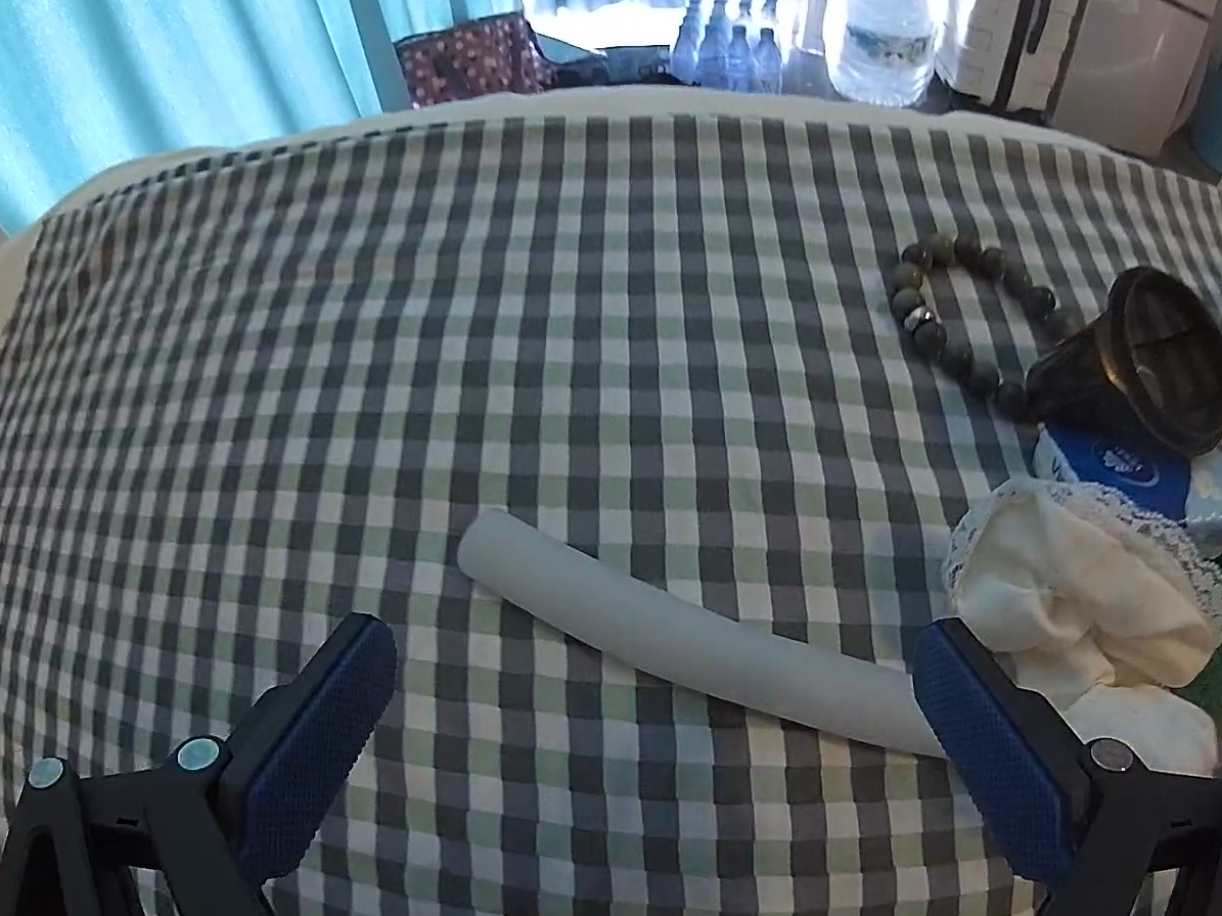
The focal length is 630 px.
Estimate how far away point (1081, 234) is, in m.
0.216
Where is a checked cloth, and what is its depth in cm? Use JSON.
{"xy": [265, 380], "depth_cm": 20.9}
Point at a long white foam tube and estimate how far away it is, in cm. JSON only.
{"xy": [639, 625], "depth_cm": 16.0}
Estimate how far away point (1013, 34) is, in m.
1.055
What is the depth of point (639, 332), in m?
0.207
